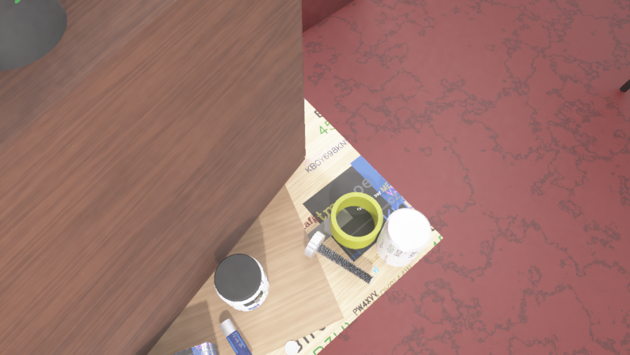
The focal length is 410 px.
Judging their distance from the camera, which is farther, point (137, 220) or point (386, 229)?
point (386, 229)

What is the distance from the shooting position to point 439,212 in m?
1.515

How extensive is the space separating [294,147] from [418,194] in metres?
0.921

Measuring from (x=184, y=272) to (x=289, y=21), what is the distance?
393 mm

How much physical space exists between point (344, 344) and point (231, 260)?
82.9cm

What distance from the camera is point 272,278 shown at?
73.0cm

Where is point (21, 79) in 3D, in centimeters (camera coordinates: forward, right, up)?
(28.2, -20.2, 6.7)

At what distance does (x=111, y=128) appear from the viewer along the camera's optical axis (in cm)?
33.0

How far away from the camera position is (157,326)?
646mm

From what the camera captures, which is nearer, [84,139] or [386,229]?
[84,139]

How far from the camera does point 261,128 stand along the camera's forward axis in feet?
1.881

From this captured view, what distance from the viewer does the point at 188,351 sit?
0.610 metres

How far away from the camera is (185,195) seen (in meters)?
0.494

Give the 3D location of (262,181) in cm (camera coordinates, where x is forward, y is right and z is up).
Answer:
(69.1, -8.8, -0.7)

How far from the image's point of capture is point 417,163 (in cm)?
160.0

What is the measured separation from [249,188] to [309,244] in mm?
145

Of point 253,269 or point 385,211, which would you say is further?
point 385,211
